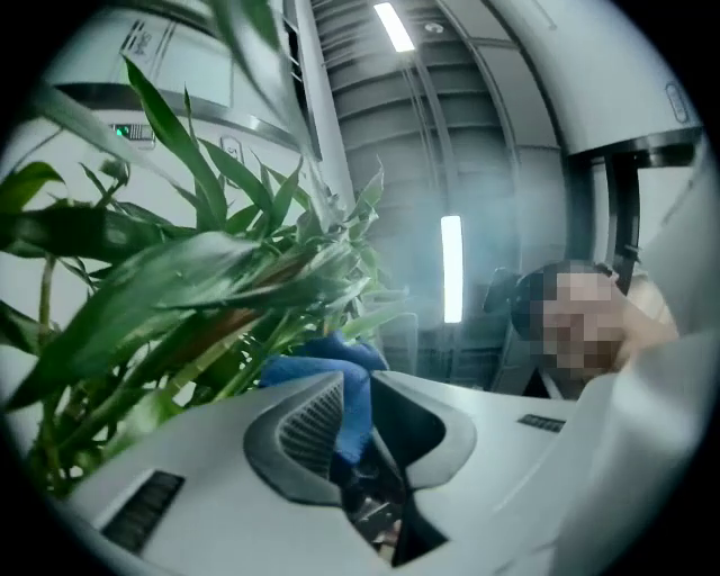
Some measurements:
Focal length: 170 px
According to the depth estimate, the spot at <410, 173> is 1.85 metres from the camera.
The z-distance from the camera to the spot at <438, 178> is 1.75 metres.
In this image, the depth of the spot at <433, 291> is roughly 2.33 metres.
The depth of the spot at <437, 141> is 1.59 metres.
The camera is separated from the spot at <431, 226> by 2.02 metres.
